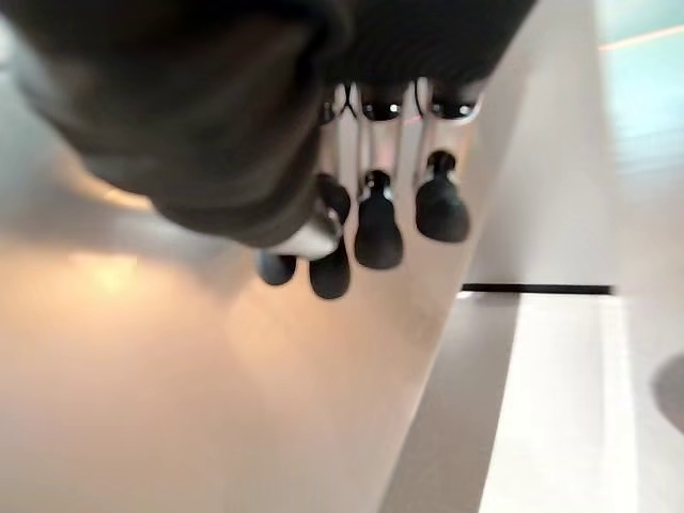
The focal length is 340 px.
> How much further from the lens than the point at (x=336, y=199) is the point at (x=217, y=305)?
7.6 centimetres.
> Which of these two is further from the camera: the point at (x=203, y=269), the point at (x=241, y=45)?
The point at (x=203, y=269).
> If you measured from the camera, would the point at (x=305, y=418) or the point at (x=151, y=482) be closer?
The point at (x=151, y=482).
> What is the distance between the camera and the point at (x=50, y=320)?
16.4 centimetres.
